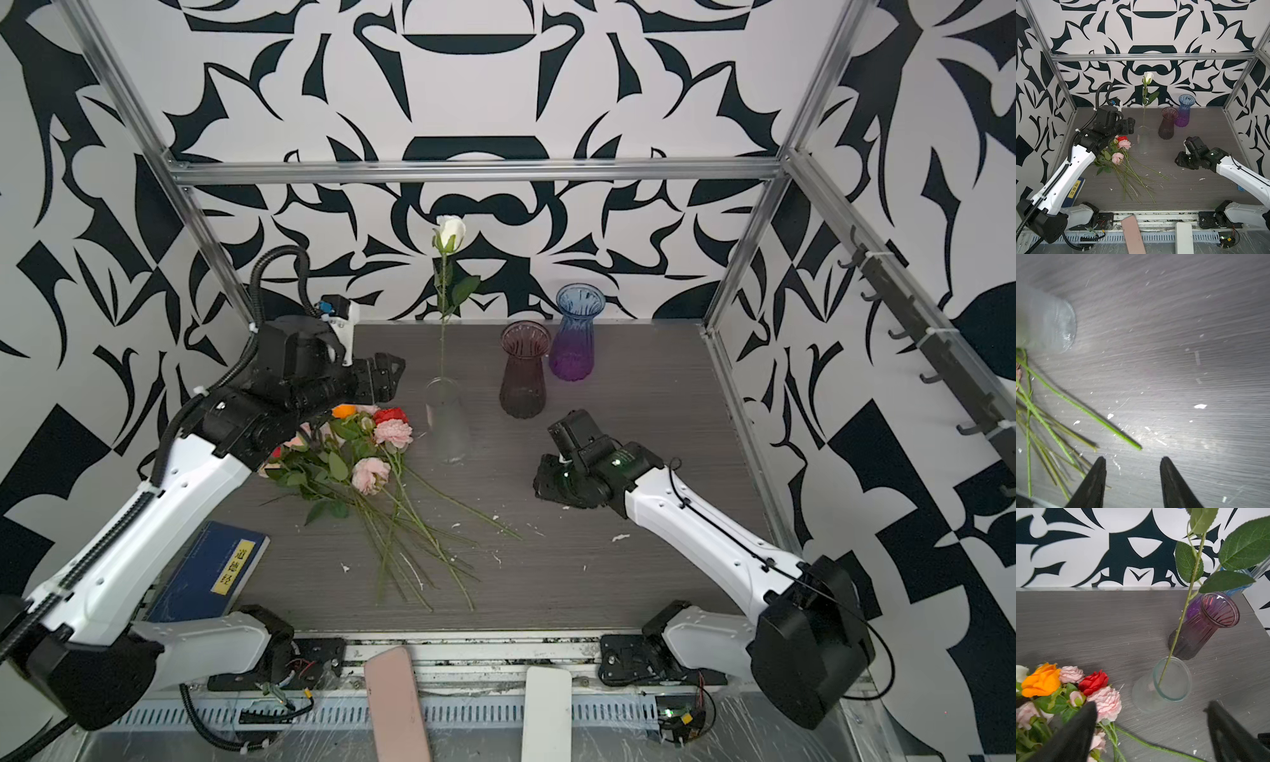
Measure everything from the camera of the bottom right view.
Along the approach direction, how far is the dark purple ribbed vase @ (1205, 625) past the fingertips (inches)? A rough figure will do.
Around 9 inches

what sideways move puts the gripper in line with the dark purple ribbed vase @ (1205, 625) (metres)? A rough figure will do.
Right: 0.13 metres

